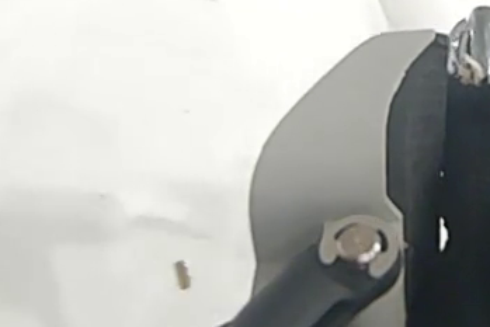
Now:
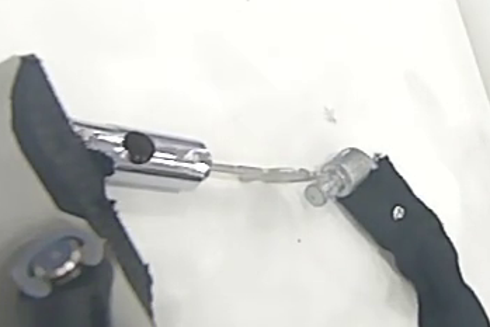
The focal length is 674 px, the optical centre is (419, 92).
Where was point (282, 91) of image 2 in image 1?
out of view
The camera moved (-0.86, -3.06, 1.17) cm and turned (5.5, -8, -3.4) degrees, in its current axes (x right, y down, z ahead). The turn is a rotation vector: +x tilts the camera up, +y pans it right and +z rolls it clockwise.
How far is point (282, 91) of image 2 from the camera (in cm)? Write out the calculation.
Same point in image 1: out of view, so can't triangulate
Estimated depth: about 30.6 cm
